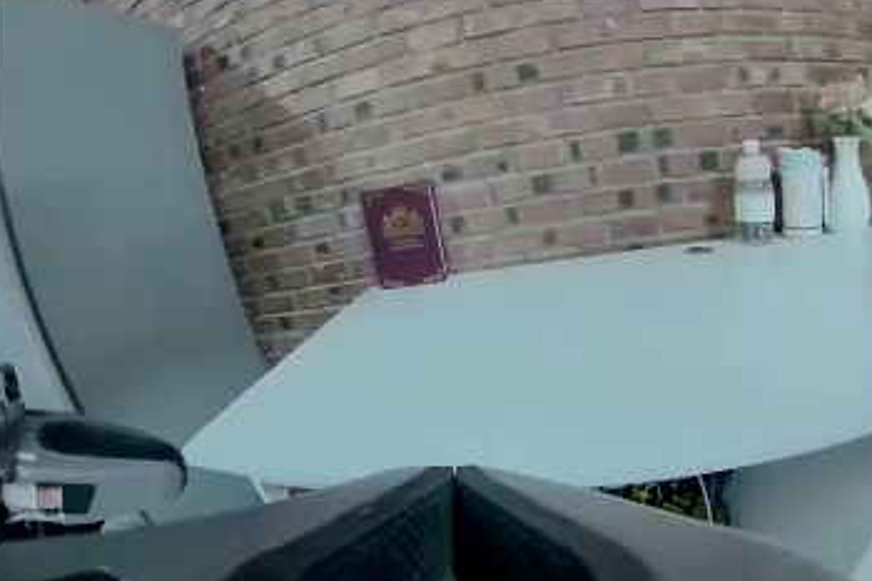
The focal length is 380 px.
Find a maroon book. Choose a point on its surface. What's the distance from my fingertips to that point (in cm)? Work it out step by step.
Where the fingertips would meet: at (438, 461), depth ~ 10.7 cm
Maroon book: at (402, 235), depth ~ 80.4 cm
Forward = object depth - fingertip depth = 80.4 - 10.7 = 69.7 cm
Right of the fingertips ~ -12.0 cm
Down from the fingertips ~ -15.5 cm
Distance = sqrt(forward**2 + right**2 + down**2) = sqrt(69.7**2 + (-12.0)**2 + (-15.5)**2) = 72.4 cm
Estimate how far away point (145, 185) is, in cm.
64.0
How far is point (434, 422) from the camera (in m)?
0.356
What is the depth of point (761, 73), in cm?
62.7
